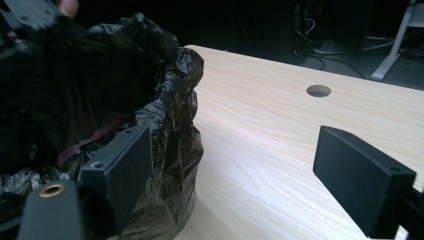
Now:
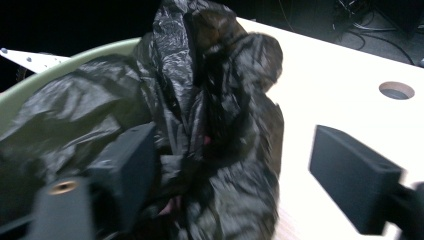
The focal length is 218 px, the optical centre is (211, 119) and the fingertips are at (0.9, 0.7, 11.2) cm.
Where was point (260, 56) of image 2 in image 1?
[180, 60]
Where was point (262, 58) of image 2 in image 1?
[182, 62]
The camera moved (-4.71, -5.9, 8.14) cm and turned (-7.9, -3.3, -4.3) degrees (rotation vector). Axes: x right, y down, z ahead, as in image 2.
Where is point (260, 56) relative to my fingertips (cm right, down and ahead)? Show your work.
Same point in image 1: (180, 60)
Lens distortion: small
Corrected for the turn = (180, 60) rotated by (7.9, 3.3, 4.3) degrees = (197, 25)
Disparity in x = 197 - 260 = -63 px
Pixels from centre = 197 - 211 = -14 px
Depth = (focal length × move right - pixels from centre × move ahead) / disparity = (218 × (-4.71) - (-14) × 8.14) / (-63) = (-1026.78 - (-113.96)) / (-63) = -912.82 / (-63) = 14.5 cm
Right of the camera = (x - centre x) × depth / focal length = (260 - 211) × 14.5 / 218 = 3.3 cm
Down from the camera = (y - centre y) × depth / focal length = (56 - 119) × 14.5 / 218 = -4.2 cm
Offset = (right, down, depth) - fingertips = (3.3, -4.2, 14.5) - (0.9, 0.7, 11.2) = (2.4, -4.9, 3.3) cm
Between the fingers? no
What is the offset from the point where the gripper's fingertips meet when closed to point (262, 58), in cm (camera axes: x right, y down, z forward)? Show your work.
Same point in image 1: (182, 62)
Lens distortion: small
Corrected for the turn = (182, 62) rotated by (7.9, 3.3, 4.3) degrees = (199, 27)
Disparity in x = 199 - 262 = -63 px
Pixels from centre = 199 - 211 = -12 px
Depth = (focal length × move right - pixels from centre × move ahead) / disparity = (218 × (-4.71) - (-12) × 8.14) / (-63) = (-1026.78 - (-97.68)) / (-63) = -929.1 / (-63) = 14.7 cm
Right of the camera = (x - centre x) × depth / focal length = (262 - 211) × 14.7 / 218 = 3.4 cm
Down from the camera = (y - centre y) × depth / focal length = (58 - 119) × 14.7 / 218 = -4.1 cm
Offset = (right, down, depth) - fingertips = (3.4, -4.1, 14.7) - (0.9, 0.7, 11.2) = (2.5, -4.8, 3.5) cm
Between the fingers? no
